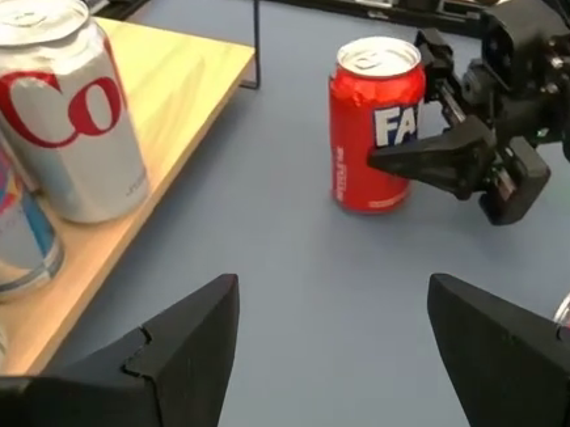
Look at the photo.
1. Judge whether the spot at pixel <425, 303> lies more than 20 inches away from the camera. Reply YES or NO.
NO
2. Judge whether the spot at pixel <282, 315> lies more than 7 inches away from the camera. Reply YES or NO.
YES
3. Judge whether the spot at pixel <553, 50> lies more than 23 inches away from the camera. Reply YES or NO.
NO
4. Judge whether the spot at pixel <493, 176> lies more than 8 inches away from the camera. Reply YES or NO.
YES
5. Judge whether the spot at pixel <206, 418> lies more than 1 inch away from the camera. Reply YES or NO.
YES
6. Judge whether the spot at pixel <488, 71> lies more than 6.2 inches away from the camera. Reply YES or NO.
YES
